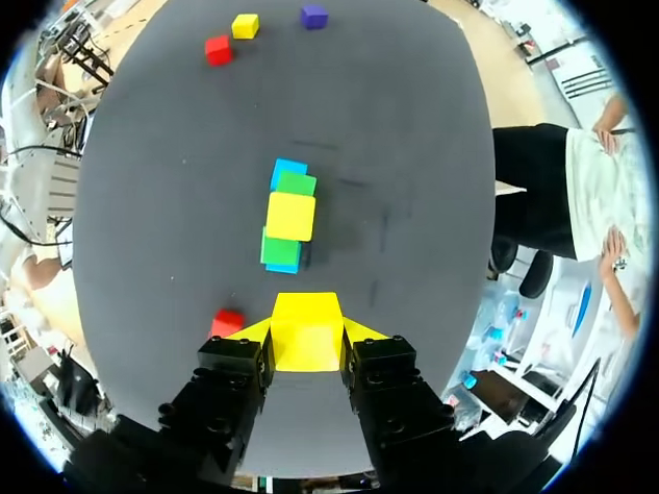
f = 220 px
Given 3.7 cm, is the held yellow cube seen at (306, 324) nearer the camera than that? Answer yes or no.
No

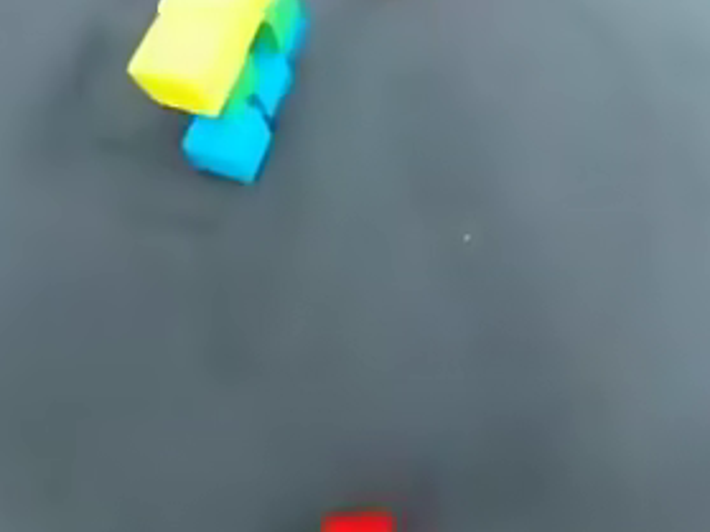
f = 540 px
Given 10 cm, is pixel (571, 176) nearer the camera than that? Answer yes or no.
No

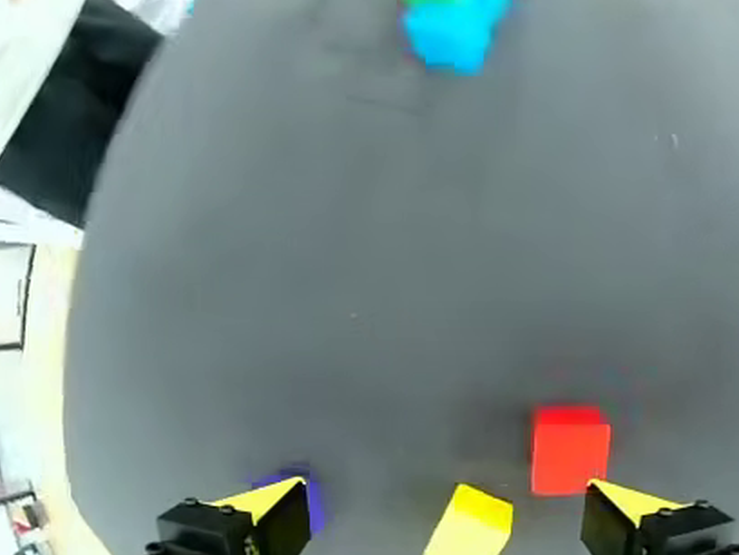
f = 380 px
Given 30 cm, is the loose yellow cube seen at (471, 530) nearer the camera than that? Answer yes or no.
Yes

